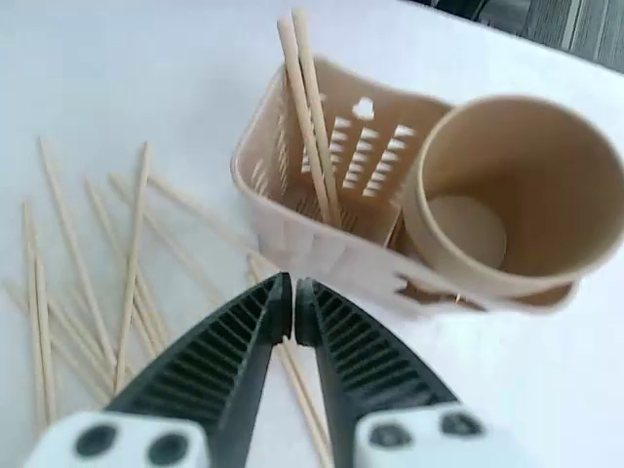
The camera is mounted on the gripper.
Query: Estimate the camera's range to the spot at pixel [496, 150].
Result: 7.5 in
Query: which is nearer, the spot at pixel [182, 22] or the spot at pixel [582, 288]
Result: the spot at pixel [582, 288]
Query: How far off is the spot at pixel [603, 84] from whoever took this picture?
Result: 14.5 in
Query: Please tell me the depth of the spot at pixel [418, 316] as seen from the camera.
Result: 12.7 in
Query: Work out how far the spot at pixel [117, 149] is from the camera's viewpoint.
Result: 13.9 in
